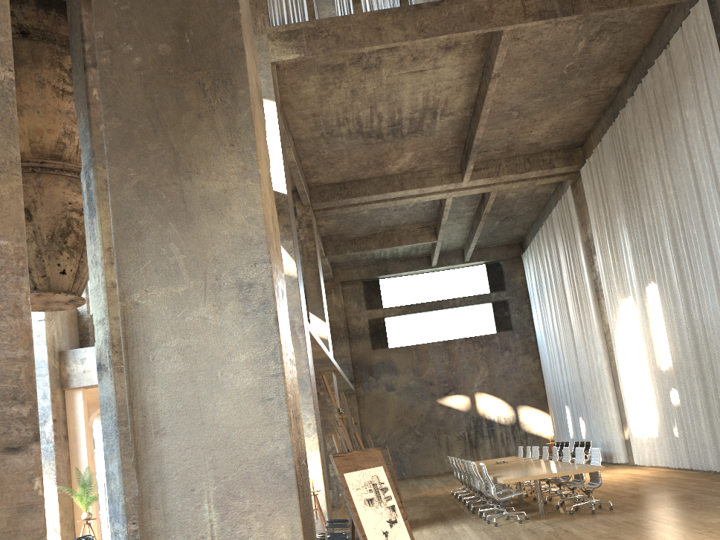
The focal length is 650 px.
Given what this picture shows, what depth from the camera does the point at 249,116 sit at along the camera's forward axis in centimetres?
487

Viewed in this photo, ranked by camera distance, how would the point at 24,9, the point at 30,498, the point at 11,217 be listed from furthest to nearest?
the point at 24,9, the point at 11,217, the point at 30,498

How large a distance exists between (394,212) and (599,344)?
811cm

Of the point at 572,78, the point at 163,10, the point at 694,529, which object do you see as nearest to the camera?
the point at 163,10

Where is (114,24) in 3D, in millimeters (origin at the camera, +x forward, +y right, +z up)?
(5114, -1801, 1780)

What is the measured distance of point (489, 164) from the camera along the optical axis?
1985 centimetres

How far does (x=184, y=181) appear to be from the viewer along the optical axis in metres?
4.77

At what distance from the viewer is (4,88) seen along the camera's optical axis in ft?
14.3

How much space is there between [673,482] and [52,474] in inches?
469

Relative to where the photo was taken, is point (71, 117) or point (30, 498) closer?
point (30, 498)

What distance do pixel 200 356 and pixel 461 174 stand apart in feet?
53.4

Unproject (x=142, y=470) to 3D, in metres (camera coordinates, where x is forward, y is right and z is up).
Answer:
(4.25, -1.46, -1.34)

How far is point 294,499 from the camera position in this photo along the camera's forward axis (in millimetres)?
4155

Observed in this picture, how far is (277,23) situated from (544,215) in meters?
14.3

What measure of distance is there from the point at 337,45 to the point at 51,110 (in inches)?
269

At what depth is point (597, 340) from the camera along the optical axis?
19.6 meters

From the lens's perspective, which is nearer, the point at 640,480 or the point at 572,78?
the point at 640,480

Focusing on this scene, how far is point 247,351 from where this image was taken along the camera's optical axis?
4.43m

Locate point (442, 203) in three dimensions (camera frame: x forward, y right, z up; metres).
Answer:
(21.96, 2.72, 2.15)

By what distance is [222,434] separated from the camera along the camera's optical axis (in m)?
4.29

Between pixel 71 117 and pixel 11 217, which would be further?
pixel 71 117

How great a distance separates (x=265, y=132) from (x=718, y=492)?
987 centimetres

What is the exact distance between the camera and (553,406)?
83.3 feet
